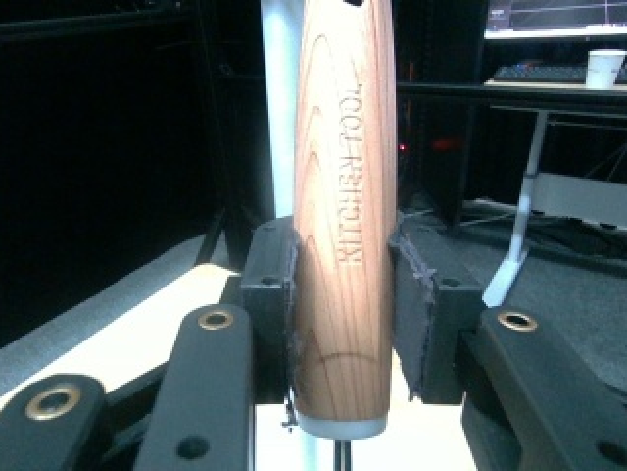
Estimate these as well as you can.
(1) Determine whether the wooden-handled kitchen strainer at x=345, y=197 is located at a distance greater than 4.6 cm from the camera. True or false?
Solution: true
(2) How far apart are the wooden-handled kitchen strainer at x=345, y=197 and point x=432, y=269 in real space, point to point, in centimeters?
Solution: 2.5 cm
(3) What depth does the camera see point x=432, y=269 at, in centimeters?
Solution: 8.1 cm
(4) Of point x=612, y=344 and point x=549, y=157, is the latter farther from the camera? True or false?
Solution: true
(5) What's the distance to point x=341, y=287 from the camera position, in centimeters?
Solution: 9.3 cm
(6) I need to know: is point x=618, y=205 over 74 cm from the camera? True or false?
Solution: true
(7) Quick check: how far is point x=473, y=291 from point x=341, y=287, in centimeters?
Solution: 2.8 cm
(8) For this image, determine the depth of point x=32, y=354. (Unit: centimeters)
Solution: 132.6 cm
